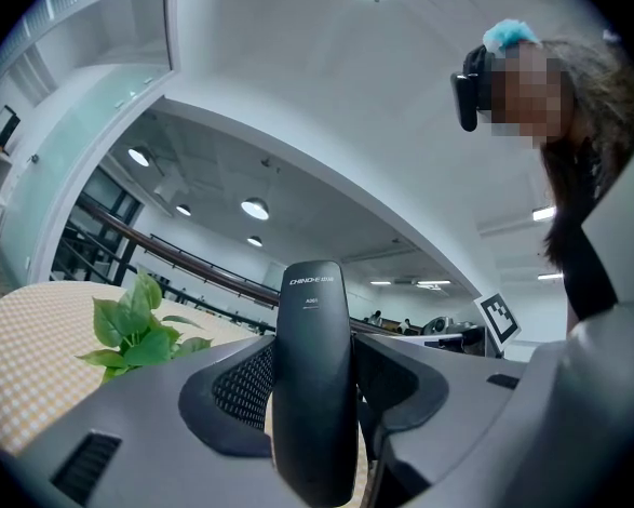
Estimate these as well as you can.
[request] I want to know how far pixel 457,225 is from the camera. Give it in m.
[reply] Looks like 2.294 metres.
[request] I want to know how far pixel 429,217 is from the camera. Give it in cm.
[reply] Close to 192.1 centimetres.
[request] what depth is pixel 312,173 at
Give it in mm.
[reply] Somewhere near 1473 millimetres.
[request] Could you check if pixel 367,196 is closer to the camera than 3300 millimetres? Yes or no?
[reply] yes
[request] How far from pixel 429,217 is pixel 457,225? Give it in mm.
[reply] About 989 millimetres apart.
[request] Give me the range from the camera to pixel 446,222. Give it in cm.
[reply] Pixel 446,222 sits about 214.3 centimetres away.
